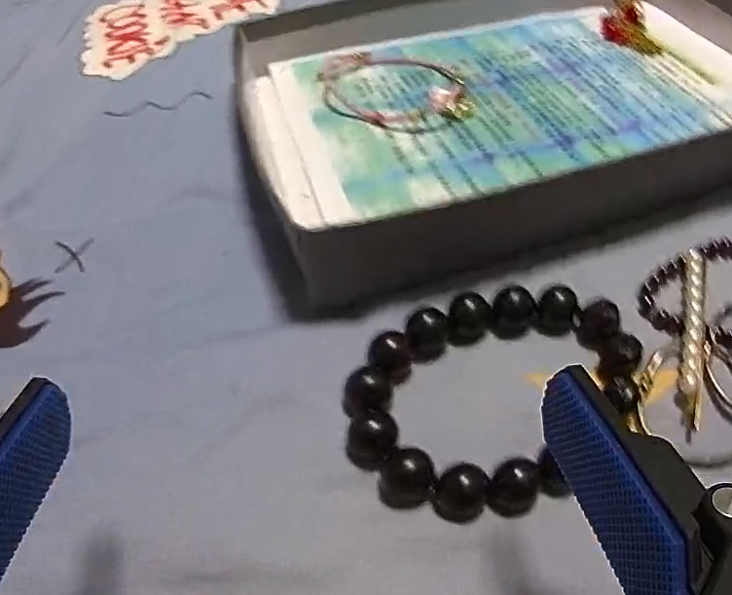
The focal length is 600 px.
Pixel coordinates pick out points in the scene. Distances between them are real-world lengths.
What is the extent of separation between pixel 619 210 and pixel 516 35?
0.17 metres

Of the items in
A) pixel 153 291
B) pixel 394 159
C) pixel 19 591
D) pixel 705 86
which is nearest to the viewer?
pixel 19 591

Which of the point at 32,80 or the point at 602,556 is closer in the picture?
the point at 602,556

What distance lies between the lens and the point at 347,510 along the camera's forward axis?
0.15 meters

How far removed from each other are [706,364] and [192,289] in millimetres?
183

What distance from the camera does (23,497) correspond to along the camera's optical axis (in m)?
0.09

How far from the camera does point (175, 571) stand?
0.14 metres

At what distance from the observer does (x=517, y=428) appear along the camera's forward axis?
17.0 cm

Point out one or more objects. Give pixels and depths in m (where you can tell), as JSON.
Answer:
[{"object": "grey box", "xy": [550, 196], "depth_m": 0.192}, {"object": "black bead bracelet", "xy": [490, 405]}]

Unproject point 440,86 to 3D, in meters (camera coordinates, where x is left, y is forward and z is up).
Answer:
(-0.040, 0.298, 0.109)

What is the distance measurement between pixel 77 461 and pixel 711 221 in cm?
24.4

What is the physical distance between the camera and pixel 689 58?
11.83 inches

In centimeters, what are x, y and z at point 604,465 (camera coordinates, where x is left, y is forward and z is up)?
(-3.9, 9.0, -2.8)

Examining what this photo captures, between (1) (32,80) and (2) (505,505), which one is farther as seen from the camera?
(1) (32,80)

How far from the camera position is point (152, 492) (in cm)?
15.6

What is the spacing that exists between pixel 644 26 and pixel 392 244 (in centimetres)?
26.9

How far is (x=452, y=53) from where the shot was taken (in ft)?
1.06

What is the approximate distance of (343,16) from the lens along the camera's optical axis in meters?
0.31
